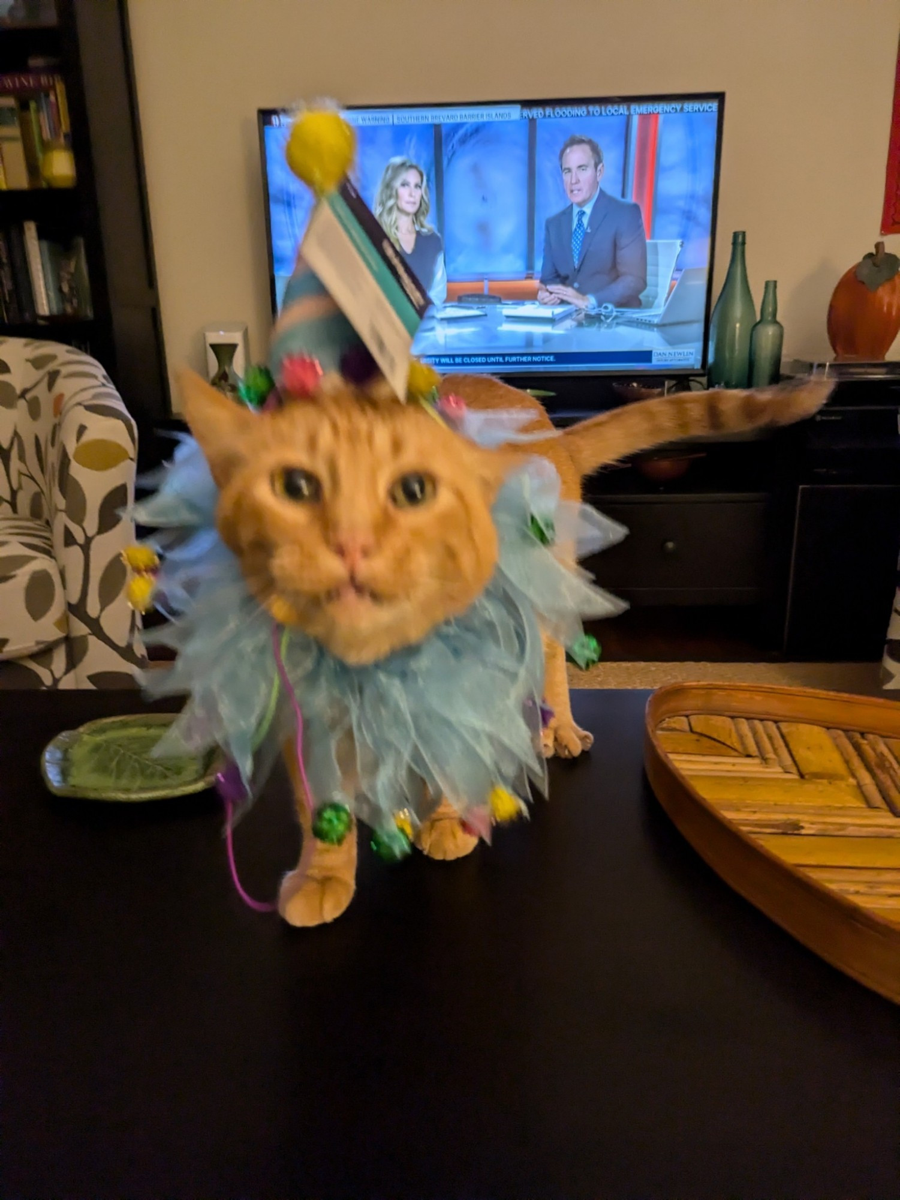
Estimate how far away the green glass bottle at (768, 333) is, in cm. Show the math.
Endpoints: (770, 280), (763, 386)
Physical span ≈ 26.1 cm
Apparent span = √((770 - 763)² + (386 - 280)²) = 106 px
Focal length ≈ 830 px
Depth = focal length × physical span / apparent span = 830 × 26.1 / 106 = 204.4 cm
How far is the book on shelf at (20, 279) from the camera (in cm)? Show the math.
Endpoints: (11, 224), (19, 323)
Physical span ≈ 26.0 cm
Apparent span = √((19 - 11)² + (323 - 224)²) = 99 px
Depth = focal length × physical span / apparent span = 830 × 26.0 / 99 = 218.0 cm
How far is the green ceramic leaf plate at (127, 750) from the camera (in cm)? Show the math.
Endpoints: (40, 768), (218, 755)
Physical span ≈ 14.6 cm
Apparent span = √((218 - 40)² + (768 - 755)²) = 178 px
Depth = focal length × physical span / apparent span = 830 × 14.6 / 178 = 68.1 cm
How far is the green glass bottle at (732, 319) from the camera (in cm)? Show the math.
Endpoints: (745, 231), (725, 388)
Physical span ≈ 39.5 cm
Apparent span = √((745 - 725)² + (388 - 231)²) = 158 px
Depth = focal length × physical span / apparent span = 830 × 39.5 / 158 = 207.5 cm
